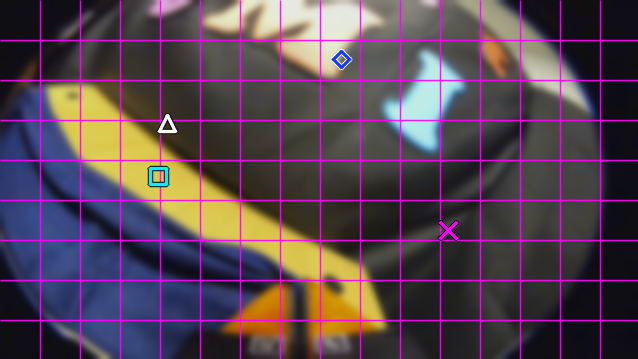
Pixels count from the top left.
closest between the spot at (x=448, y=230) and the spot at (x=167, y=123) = spot at (x=167, y=123)
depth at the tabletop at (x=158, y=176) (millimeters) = 288
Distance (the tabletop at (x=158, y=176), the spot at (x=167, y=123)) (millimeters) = 148
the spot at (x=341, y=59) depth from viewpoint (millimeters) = 330
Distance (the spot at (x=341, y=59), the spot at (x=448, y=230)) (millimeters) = 646
